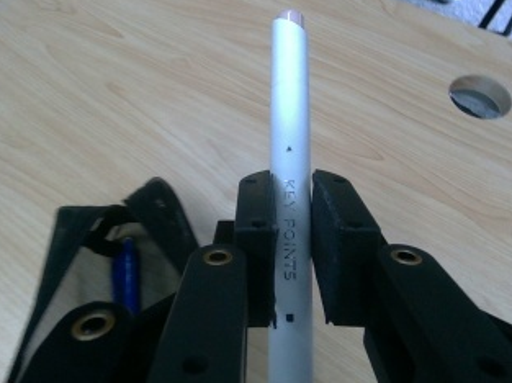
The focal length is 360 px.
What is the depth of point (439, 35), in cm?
33.6
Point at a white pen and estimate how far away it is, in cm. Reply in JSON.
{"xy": [291, 329], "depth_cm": 8.8}
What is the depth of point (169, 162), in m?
0.278
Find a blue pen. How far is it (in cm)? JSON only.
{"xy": [125, 262], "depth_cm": 23.5}
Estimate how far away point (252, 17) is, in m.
0.360
